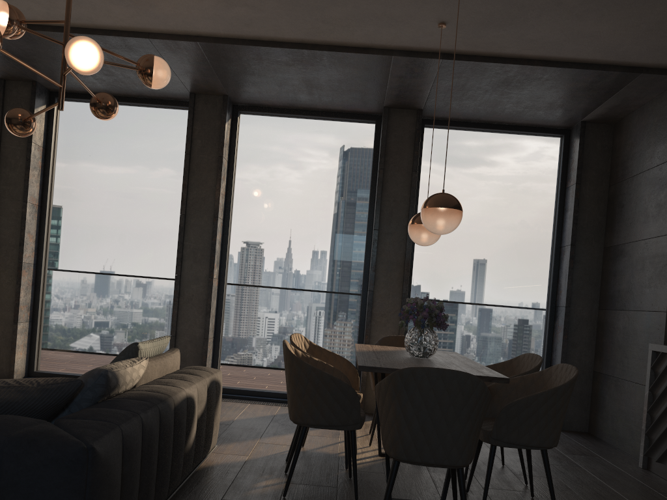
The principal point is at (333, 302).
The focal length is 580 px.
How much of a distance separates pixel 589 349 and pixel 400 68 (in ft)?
10.5

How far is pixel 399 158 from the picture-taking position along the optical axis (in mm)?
5637

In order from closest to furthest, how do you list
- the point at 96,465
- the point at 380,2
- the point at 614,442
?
the point at 96,465
the point at 380,2
the point at 614,442

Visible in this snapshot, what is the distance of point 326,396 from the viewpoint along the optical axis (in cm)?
309

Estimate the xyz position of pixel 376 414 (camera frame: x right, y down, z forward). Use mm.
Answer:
(326, 853, 4390)

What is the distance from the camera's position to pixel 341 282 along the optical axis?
5.93m

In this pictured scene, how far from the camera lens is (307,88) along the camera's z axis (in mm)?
5287

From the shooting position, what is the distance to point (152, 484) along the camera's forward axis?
240cm

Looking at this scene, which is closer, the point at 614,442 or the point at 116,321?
the point at 614,442

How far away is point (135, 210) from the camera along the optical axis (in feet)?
19.6

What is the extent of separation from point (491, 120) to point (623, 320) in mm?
2319

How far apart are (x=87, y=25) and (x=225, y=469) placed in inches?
139

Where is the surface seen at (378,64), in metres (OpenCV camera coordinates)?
(0.36, -1.92, 4.64)

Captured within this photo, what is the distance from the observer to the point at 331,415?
3112mm

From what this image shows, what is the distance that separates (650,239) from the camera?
4730 mm

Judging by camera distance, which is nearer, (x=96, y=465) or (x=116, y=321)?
(x=96, y=465)

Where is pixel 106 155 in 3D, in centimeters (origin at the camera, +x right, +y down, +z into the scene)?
(-236, -153, 598)

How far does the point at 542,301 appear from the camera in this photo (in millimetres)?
5877

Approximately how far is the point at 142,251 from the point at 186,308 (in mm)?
839

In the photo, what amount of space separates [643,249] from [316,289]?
300cm

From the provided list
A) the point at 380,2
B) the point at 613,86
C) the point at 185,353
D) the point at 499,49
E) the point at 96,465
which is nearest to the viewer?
the point at 96,465

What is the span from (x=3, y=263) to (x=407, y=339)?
437 centimetres

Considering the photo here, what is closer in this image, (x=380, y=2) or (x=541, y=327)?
(x=380, y=2)
